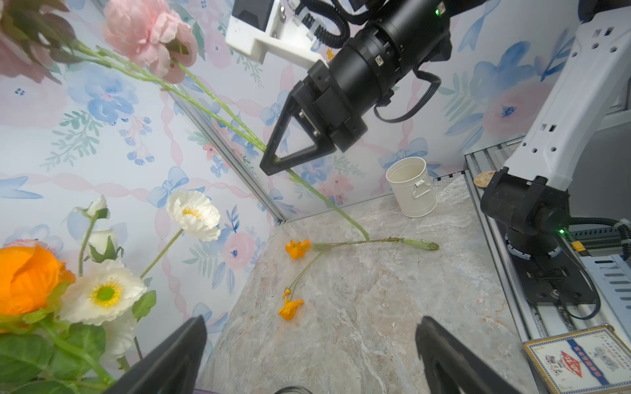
* **the thin green flower stem at <77, 352> ahead of fingertips along the tool axis:** 45 mm.
* **in-plane offset from the gripper's centerline to the thin green flower stem at <77, 352>:** Left by 180 mm and down by 87 mm.
